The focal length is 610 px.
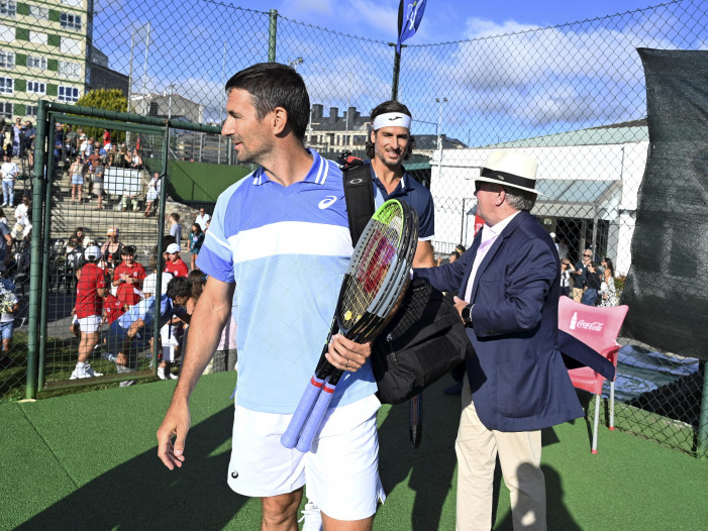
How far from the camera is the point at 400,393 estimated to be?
1.97 m

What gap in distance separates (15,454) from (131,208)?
282 cm

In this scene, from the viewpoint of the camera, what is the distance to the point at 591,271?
7.83 meters

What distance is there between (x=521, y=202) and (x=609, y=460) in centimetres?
246

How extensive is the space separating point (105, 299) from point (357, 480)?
16.1 feet

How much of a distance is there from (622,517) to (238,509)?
87.5 inches

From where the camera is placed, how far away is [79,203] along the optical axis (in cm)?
588

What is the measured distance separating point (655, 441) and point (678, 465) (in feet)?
1.44

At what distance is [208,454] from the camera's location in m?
4.12

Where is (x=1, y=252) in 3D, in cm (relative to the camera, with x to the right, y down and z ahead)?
(-532, -19, 941)

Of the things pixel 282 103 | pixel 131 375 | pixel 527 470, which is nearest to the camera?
pixel 282 103

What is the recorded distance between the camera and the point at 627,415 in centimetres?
507

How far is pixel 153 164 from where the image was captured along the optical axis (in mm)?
5767

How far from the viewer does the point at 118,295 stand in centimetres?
636

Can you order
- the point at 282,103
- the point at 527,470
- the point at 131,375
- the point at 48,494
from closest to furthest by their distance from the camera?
the point at 282,103 < the point at 527,470 < the point at 48,494 < the point at 131,375

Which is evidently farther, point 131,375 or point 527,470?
point 131,375

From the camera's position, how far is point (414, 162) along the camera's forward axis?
831cm

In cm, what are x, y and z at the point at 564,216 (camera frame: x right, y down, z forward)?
(272, -63, 783)

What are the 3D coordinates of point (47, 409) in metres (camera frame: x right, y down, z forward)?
(-2.35, 1.11, 4.79)

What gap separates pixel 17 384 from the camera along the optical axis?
5.97 m

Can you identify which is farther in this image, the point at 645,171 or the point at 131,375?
the point at 131,375

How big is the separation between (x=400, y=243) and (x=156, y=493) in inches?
102

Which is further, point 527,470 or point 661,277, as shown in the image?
point 661,277
